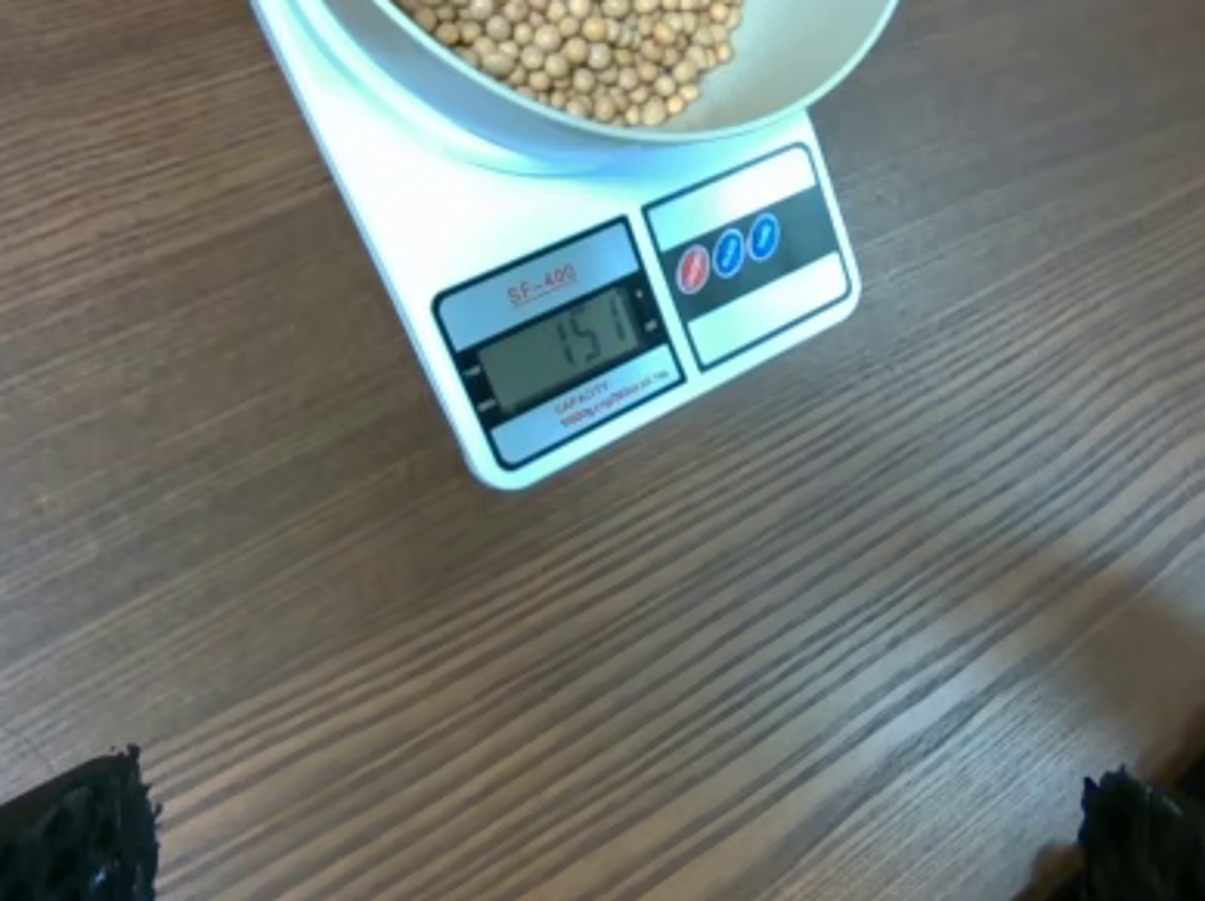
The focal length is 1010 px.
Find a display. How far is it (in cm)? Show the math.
Position in the image: (583, 339)
Edge pixels: (489, 385), (631, 316)
Apparent span = sqrt((631 - 489)^2 + (385 - 316)^2) = 158 px
Physical span ≈ 4.9 cm
Depth = focal length * physical span / apparent span = 1010 * 4.9 / 158 = 31.3 cm
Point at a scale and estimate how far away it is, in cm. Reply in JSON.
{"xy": [611, 277], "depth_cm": 30.4}
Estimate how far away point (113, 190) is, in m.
0.27
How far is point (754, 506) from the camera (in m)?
0.35
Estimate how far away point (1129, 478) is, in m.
0.42
